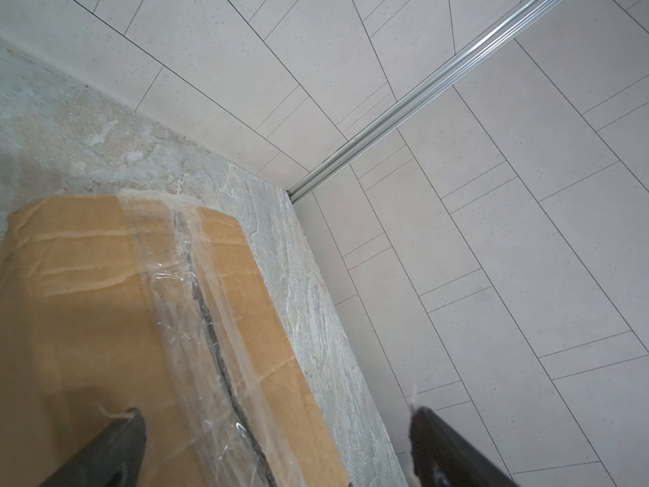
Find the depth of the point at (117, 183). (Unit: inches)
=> 12.5 inches
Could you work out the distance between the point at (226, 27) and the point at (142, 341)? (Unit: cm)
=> 45.3 centimetres
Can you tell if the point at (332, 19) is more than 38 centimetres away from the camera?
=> yes
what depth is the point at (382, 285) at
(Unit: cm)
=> 72.2 centimetres
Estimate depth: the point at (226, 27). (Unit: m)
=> 0.412 metres
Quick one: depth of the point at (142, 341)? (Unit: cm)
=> 11.2 centimetres
